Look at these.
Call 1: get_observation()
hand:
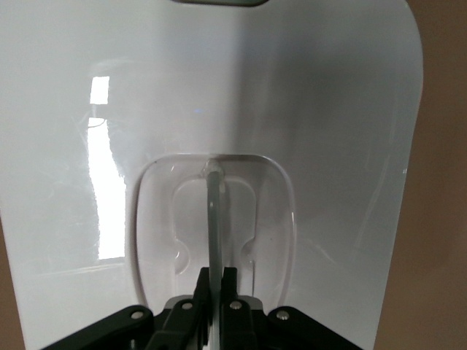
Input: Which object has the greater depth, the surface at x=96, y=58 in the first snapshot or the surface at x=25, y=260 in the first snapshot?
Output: surface at x=25, y=260 in the first snapshot
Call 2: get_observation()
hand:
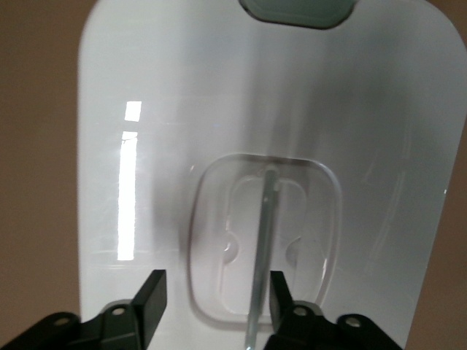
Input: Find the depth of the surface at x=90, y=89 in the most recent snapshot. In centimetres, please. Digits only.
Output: 16.6
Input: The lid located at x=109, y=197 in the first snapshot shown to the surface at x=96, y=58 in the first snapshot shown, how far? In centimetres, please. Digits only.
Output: 9.2
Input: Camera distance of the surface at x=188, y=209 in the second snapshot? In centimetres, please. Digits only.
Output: 18.5
